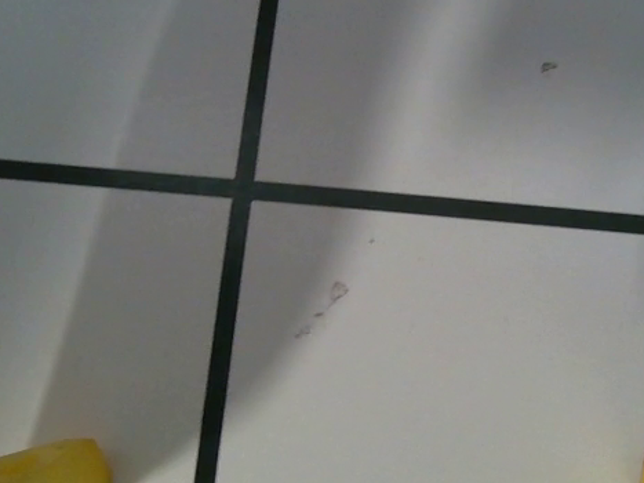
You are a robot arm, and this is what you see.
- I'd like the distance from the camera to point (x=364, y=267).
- 102mm
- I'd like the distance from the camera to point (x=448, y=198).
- 104mm
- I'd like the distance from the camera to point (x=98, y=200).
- 109mm
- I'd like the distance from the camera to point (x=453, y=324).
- 98mm
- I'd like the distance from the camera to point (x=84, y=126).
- 113mm
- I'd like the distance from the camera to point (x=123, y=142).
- 111mm
